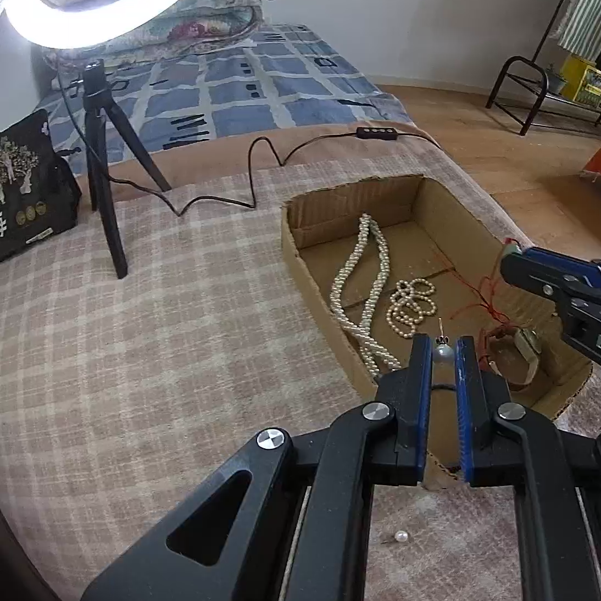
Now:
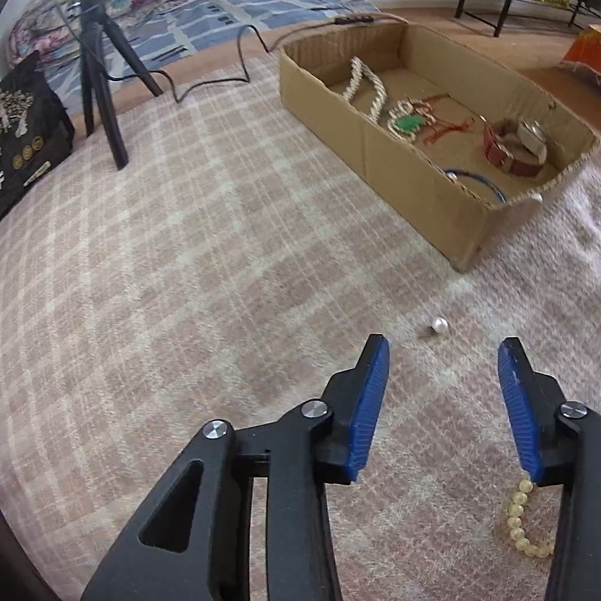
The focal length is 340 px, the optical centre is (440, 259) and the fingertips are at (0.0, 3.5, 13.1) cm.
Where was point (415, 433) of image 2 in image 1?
out of view
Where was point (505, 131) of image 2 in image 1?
[502, 333]
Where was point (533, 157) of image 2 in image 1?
[524, 369]
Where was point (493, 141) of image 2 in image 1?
[485, 354]
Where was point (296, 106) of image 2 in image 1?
[293, 273]
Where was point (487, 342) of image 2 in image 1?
[439, 551]
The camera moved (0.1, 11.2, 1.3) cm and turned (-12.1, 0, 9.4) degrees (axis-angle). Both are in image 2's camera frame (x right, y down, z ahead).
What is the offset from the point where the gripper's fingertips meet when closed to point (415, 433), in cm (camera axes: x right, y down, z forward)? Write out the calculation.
In image 1: out of view, so can't triangulate
Estimated depth ≈ 15.9 cm
Right of the camera ≈ -1.3 cm
Down from the camera ≈ 9.1 cm
From the fingertips = (right, down, depth) − fingertips = (-1.3, 9.1, 15.9) − (0.0, 3.5, 13.1) = (-1.3, 5.6, 2.8) cm
Between the fingers? no
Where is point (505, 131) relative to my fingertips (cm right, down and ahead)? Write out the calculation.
In image 1: (502, 333)
Lens distortion: too large to triangulate
Estimated depth ≈ 29.3 cm
Right of the camera ≈ 6.0 cm
Down from the camera ≈ -11.8 cm
From the fingertips = (right, down, depth) − fingertips = (6.0, -11.8, 29.3) − (0.0, 3.5, 13.1) = (6.0, -15.3, 16.2) cm
Between the fingers? no
